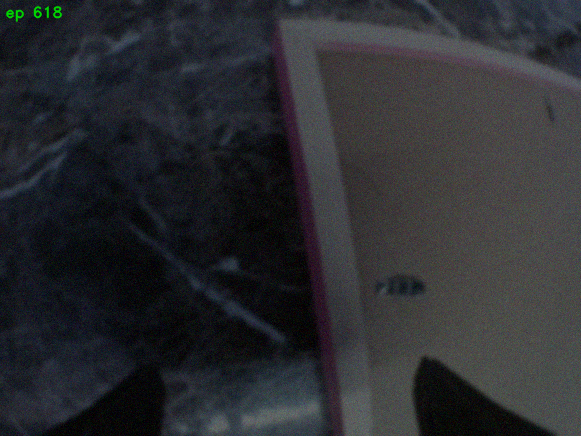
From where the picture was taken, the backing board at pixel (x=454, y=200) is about 14.4 cm away.
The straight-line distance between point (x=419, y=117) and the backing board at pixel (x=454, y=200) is 4.6 cm.
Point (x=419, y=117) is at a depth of 14.5 cm.
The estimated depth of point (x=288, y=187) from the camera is 13.6 cm.
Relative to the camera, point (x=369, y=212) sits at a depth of 13.4 cm.
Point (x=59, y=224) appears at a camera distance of 11.6 cm.
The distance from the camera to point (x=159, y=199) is 12.6 cm.
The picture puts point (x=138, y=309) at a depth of 12.0 cm.
